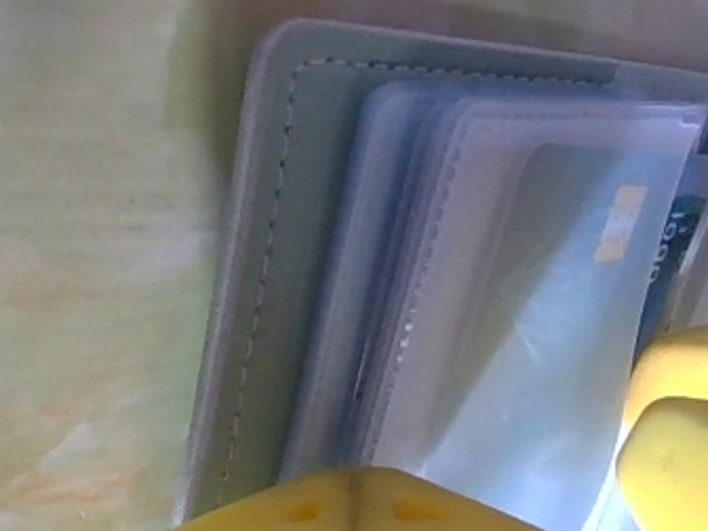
Operator: Out of the spot at <462, 466> and the spot at <95, 222>, which is closer in?
Robot: the spot at <95, 222>
Operator: Distance from the spot at <374, 401> to the spot at <95, 222>, in cm?
Robot: 3.6cm
Operator: distance from camera to the spot at <22, 110>, in cm?
Robot: 6.7cm
Operator: Could you estimate how far the spot at <331, 133> is from the camera, in cm?
Robot: 8.0cm
Operator: From the camera, how far is the spot at <374, 401>, in cm?
Robot: 9.3cm
